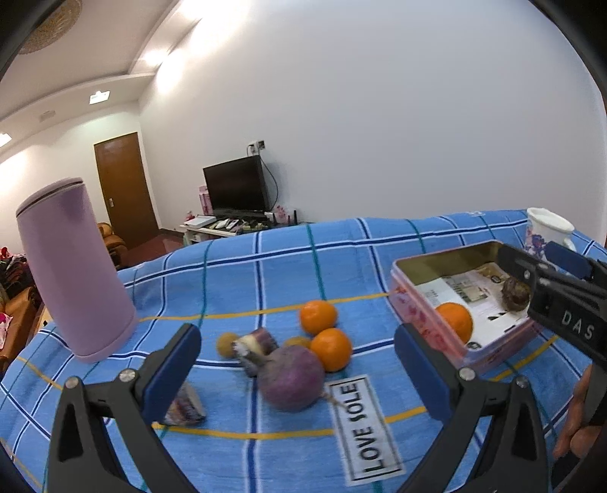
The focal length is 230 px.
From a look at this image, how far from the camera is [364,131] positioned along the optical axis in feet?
3.79

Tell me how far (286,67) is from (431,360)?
1806mm

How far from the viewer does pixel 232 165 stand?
1.75 meters

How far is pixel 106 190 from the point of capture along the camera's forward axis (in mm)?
2901

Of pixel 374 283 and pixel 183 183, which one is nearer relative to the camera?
pixel 374 283

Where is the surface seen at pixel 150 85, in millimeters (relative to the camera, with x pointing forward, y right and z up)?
(2415, -2421, 2876)

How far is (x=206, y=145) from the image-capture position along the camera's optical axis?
2076 millimetres

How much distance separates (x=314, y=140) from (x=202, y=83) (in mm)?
1569

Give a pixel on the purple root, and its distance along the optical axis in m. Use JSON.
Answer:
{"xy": [292, 379], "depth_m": 0.139}

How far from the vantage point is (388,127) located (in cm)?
106.1

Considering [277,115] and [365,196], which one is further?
[277,115]

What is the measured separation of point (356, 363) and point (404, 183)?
1.22 m

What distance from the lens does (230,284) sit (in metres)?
0.30

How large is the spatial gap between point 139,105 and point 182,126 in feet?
6.99

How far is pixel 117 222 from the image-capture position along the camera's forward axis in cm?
319.3

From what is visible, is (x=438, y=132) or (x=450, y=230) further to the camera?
(x=438, y=132)

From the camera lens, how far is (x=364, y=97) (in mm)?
1052

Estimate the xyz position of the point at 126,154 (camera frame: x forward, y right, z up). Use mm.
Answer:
(3030, -3087, 1905)

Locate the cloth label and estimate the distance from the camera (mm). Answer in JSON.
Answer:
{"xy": [366, 426], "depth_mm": 130}
